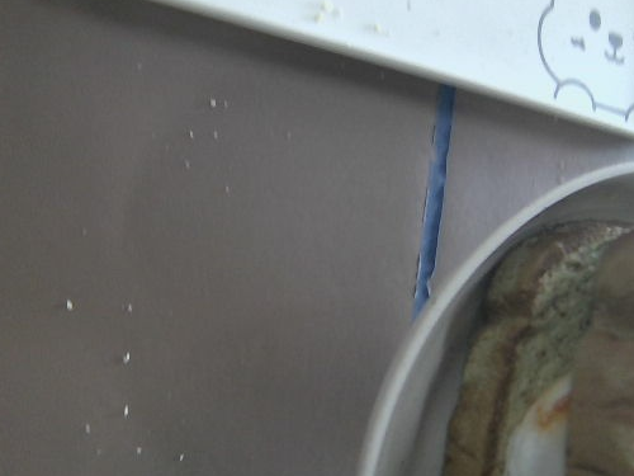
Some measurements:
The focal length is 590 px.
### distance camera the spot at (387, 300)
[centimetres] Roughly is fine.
Approximately 26cm.

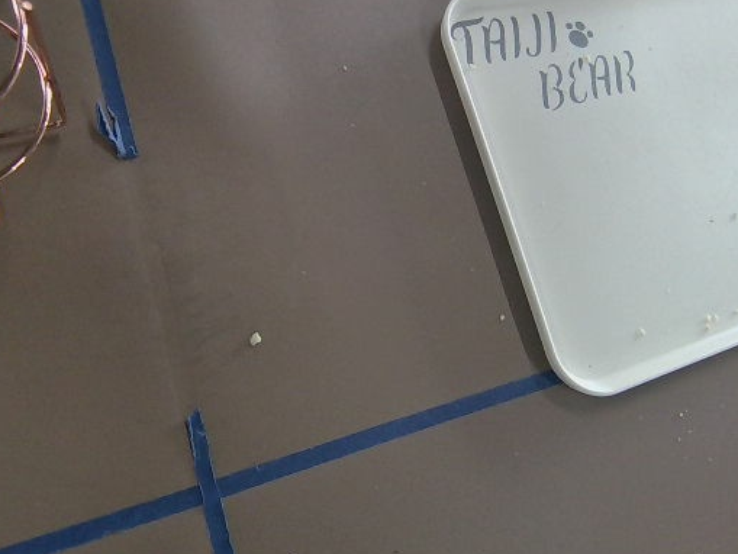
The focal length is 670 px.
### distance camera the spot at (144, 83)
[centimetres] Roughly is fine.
Approximately 36cm.

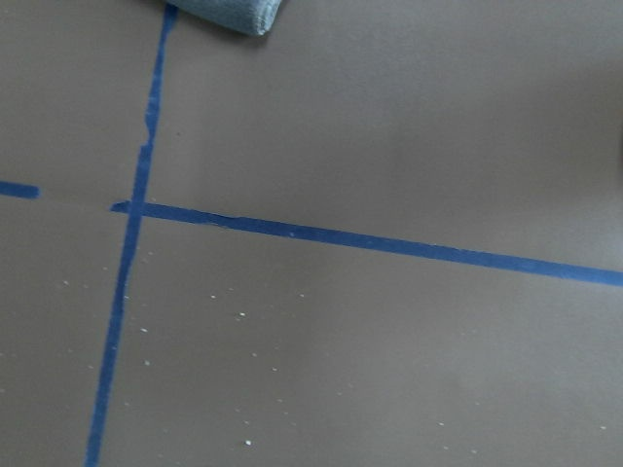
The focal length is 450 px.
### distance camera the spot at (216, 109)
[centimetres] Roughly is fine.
Approximately 32cm.

